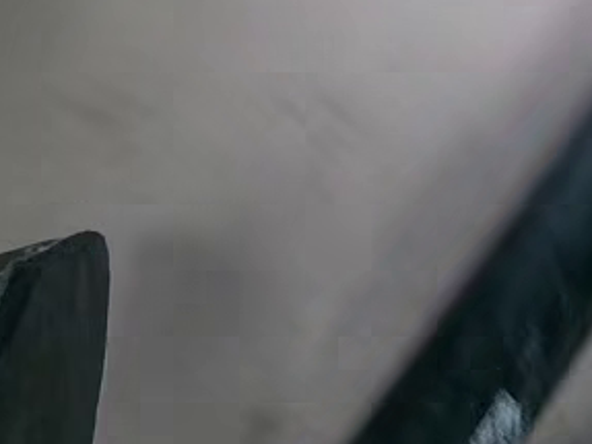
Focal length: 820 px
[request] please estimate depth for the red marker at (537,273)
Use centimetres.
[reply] 10.9 centimetres
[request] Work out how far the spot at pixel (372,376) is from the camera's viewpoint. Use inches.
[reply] 4.4 inches
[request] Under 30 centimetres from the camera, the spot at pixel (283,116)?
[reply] yes
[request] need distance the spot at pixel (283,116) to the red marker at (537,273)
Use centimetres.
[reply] 4.2 centimetres
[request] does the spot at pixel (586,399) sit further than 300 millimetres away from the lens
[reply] no
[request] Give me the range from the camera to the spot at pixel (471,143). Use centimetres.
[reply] 12.0 centimetres
